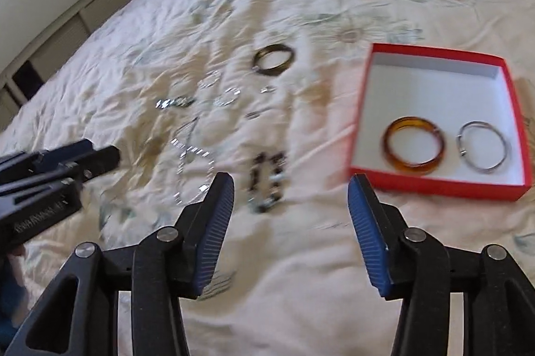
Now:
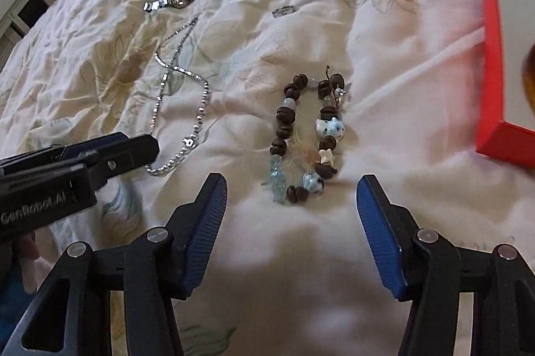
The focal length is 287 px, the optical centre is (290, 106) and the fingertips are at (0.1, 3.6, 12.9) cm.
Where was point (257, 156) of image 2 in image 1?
[241, 193]
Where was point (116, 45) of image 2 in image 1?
[140, 129]
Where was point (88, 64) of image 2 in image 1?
[122, 141]
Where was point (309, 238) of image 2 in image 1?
[268, 225]
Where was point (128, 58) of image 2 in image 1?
[152, 139]
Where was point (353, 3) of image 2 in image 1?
[291, 110]
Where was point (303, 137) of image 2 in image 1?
[263, 184]
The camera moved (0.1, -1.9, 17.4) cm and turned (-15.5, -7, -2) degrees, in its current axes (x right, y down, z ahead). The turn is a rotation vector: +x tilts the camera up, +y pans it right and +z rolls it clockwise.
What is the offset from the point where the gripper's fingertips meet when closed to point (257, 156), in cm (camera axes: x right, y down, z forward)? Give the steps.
In image 1: (241, 193)
Lens distortion: too large to triangulate
Depth by eye ~ 16.1 cm
Right of the camera = (x - centre x) * depth / focal length = (257 - 290) * 16.1 / 287 = -1.9 cm
Down from the camera = (y - centre y) * depth / focal length = (156 - 106) * 16.1 / 287 = 2.8 cm
From the fingertips = (right, down, depth) - fingertips = (-1.9, 2.8, 16.1) - (0.1, 3.6, 12.9) = (-2.0, -0.8, 3.2) cm
Between the fingers? no
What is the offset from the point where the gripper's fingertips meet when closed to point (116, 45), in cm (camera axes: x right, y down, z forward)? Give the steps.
In image 1: (140, 129)
Lens distortion: too large to triangulate
Depth by eye ~ 26.8 cm
Right of the camera ~ -19.2 cm
Down from the camera ~ -6.7 cm
From the fingertips = (right, down, depth) - fingertips = (-19.2, -6.7, 26.8) - (0.1, 3.6, 12.9) = (-19.3, -10.3, 13.9) cm
Between the fingers? no
